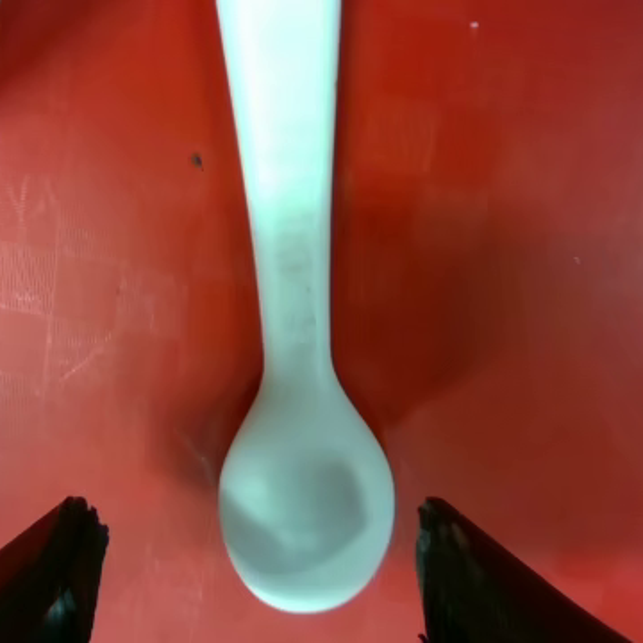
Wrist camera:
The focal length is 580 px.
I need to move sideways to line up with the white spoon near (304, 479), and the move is 0.9 centimetres right.
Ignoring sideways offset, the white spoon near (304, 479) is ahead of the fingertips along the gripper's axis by 1.5 centimetres.
